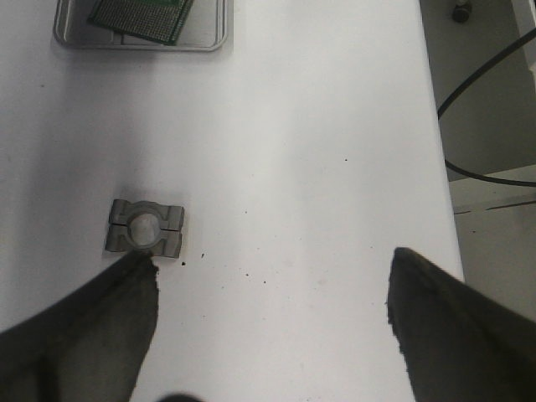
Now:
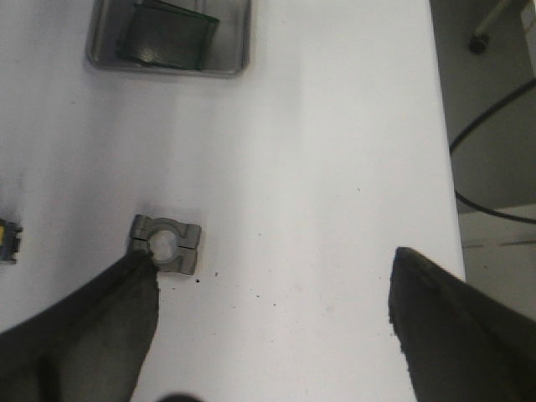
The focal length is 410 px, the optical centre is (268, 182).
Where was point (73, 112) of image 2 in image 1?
[43, 95]
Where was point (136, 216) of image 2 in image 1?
[115, 201]
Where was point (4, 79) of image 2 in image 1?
out of view
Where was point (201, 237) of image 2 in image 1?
[184, 218]
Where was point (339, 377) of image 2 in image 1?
[332, 350]
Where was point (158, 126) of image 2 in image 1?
[134, 105]
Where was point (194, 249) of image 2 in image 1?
[178, 231]
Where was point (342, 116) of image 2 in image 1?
[326, 87]
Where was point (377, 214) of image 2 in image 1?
[364, 186]
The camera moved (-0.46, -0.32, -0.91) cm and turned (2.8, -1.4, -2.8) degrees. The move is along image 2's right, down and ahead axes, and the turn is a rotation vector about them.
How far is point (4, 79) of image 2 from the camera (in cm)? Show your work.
Match in image 1: out of view, so can't triangulate
Depth by eye ≈ 37.1 cm
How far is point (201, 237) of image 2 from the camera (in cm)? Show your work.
Match in image 1: (184, 218)
Lens distortion: small
Corrected for the turn = (184, 218) rotated by (-2.8, 1.4, 2.8) degrees = (192, 234)
Parallax in x = 192 − 201 = -9 px, too small to triangulate
Depth by eye ≈ 33.1 cm
